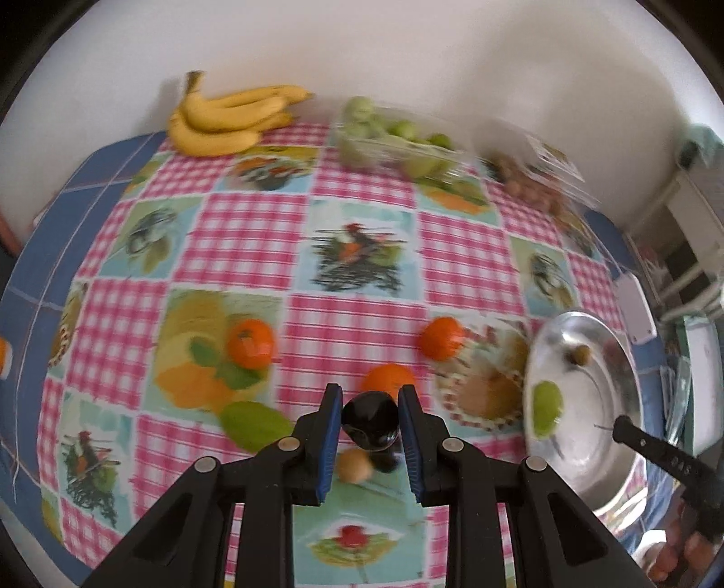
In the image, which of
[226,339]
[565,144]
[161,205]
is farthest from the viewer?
[565,144]

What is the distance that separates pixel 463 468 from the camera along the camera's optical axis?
6.1 centimetres

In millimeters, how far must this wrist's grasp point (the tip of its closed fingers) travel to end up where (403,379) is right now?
60

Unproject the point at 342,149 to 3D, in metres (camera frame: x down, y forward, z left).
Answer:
(-0.202, 0.288, 0.029)

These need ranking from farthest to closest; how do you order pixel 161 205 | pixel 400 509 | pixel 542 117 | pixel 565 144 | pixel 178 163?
pixel 565 144 → pixel 542 117 → pixel 178 163 → pixel 161 205 → pixel 400 509

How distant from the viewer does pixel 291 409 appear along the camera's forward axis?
192 mm

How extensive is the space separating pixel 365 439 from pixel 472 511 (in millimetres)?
71

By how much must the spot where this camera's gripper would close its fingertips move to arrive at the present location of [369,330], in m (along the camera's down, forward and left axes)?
(-0.024, 0.099, -0.002)

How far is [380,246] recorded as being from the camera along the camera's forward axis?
0.884ft

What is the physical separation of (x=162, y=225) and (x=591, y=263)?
60.5 centimetres

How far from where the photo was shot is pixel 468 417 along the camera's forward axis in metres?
0.21

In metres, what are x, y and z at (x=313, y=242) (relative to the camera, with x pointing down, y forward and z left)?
(-0.073, 0.258, 0.051)

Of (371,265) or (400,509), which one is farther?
(371,265)

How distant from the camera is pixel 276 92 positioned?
0.930 feet

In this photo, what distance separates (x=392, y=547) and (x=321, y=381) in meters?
0.14

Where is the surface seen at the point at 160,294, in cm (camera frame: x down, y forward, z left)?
(-2.2, 20.7, 19.3)

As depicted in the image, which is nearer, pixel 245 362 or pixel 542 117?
pixel 245 362

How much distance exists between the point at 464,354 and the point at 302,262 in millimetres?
168

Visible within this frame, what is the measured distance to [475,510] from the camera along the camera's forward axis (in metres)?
0.05

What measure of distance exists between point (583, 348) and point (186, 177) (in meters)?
0.53

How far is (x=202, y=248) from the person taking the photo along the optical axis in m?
0.23

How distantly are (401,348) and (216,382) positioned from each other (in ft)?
0.50

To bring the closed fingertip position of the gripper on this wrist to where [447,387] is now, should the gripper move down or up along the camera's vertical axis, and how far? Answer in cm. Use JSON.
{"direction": "down", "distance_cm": 2.3}

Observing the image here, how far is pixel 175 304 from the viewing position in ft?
0.68

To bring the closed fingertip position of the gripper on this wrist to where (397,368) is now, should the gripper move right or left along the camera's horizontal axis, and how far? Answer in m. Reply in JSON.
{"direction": "right", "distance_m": 0.021}

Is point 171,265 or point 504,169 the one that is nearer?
point 171,265

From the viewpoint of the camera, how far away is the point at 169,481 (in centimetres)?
14.5
